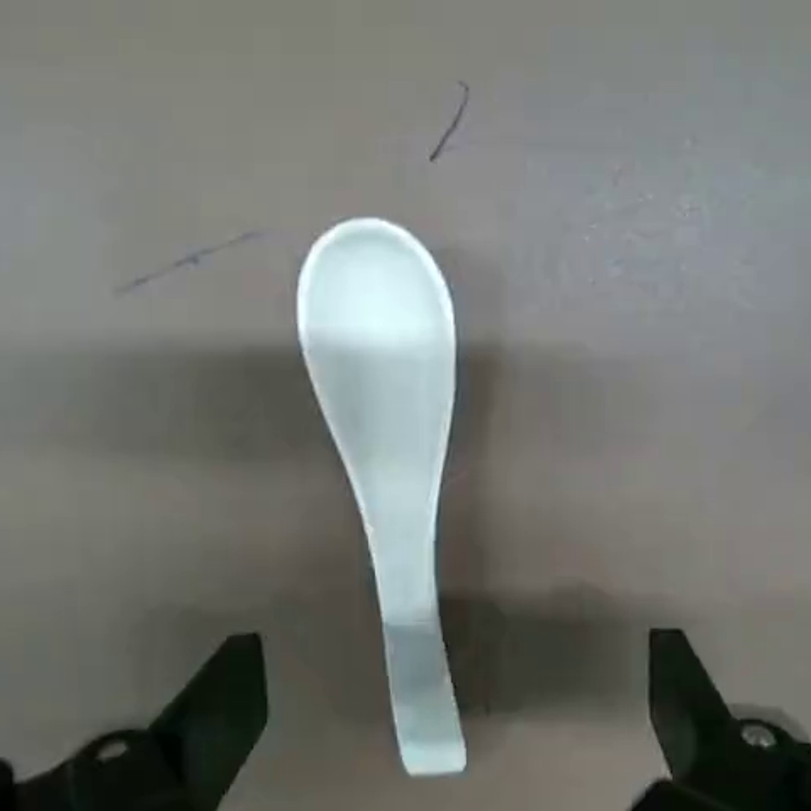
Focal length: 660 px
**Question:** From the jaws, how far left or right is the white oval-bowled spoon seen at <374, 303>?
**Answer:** It's 2 centimetres left.

